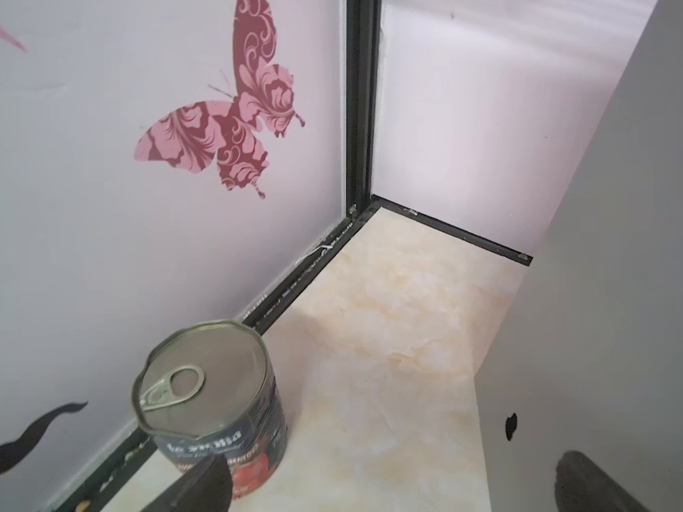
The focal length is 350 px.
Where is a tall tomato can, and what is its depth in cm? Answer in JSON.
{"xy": [207, 400], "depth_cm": 19.7}
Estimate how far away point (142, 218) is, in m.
0.269
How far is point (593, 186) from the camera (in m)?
0.173
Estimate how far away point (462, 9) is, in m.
0.363
